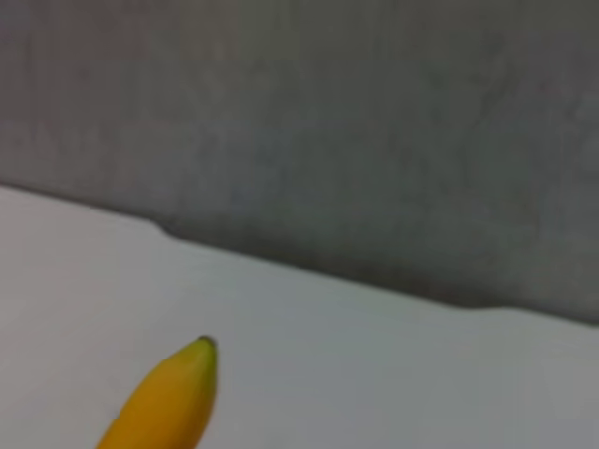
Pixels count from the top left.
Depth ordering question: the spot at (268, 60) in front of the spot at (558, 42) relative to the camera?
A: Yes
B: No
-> B
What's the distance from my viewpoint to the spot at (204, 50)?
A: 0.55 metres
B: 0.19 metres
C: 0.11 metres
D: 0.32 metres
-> A
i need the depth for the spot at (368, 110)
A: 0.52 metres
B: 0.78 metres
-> A
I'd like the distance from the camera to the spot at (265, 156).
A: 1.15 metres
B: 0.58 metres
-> B
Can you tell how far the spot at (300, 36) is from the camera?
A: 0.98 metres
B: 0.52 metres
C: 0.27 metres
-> B
